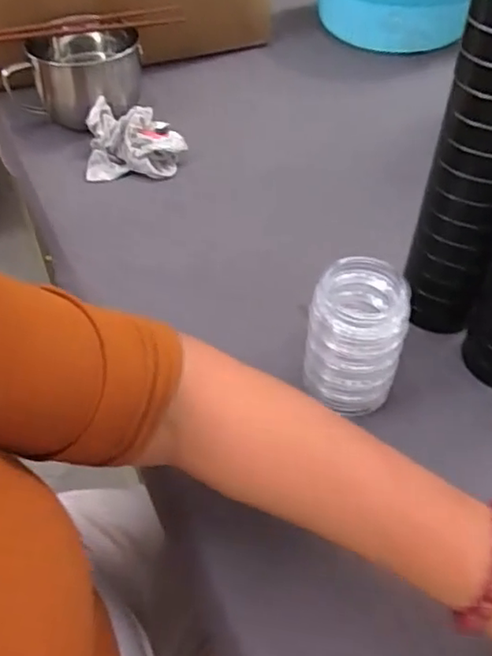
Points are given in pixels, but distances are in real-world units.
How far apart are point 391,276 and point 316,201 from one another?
440 millimetres

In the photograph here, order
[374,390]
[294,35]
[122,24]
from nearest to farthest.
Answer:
[374,390] → [122,24] → [294,35]

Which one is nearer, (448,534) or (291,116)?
(448,534)

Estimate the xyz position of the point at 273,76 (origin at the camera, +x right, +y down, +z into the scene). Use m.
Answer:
(0.040, -0.373, 0.888)

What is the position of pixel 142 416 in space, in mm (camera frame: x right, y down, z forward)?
(-59, 50, 352)

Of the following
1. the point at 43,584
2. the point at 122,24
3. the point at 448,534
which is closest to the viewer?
the point at 43,584

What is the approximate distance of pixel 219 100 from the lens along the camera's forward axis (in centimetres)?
86.8

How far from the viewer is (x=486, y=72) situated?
39.0cm

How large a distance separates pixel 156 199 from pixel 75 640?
0.662 meters

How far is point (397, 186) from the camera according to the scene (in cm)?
83.0

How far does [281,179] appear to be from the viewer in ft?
2.866

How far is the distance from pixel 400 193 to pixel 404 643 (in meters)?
0.583

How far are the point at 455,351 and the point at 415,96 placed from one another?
17.11 inches

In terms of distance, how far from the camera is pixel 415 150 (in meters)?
0.815

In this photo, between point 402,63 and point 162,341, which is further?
point 402,63

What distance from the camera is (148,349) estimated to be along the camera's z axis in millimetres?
355

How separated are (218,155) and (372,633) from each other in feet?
2.137

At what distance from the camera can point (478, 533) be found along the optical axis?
1.055 feet

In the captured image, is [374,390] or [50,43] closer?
[374,390]

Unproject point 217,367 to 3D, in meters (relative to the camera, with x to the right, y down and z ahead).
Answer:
(-0.018, 0.024, 0.371)

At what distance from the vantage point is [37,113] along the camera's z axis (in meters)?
0.767

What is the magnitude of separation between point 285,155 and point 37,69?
35.6 cm

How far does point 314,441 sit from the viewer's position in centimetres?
35.4
